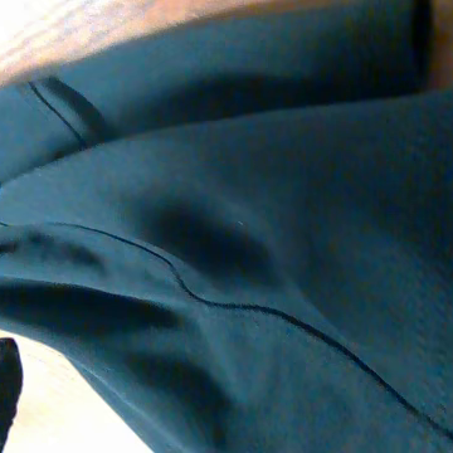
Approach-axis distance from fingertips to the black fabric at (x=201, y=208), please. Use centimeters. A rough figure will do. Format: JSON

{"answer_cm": 3}

